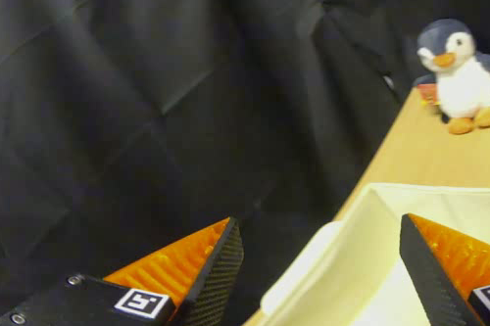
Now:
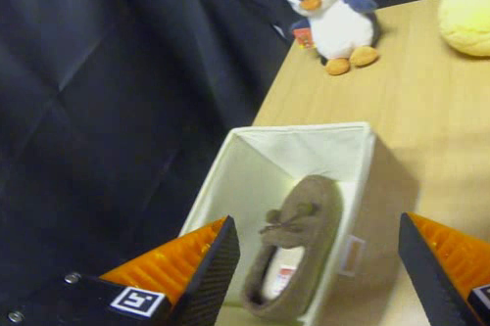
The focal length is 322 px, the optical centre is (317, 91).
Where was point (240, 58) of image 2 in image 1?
[348, 106]
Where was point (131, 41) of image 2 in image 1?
[242, 75]
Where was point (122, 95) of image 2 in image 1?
[225, 128]
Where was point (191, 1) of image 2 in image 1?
[305, 43]
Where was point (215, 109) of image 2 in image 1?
[316, 154]
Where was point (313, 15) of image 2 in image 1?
[443, 71]
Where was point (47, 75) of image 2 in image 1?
[150, 96]
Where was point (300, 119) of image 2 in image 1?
[417, 176]
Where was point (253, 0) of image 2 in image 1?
[367, 48]
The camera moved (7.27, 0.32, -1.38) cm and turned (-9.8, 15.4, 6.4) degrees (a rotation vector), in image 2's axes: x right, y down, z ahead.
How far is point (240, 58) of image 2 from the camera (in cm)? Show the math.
In image 1: (348, 106)
Lens distortion: too large to triangulate
Estimated depth ~ 105.4 cm
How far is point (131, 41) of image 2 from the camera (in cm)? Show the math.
In image 1: (242, 75)
Lens distortion: too large to triangulate
Estimated depth ~ 76.0 cm
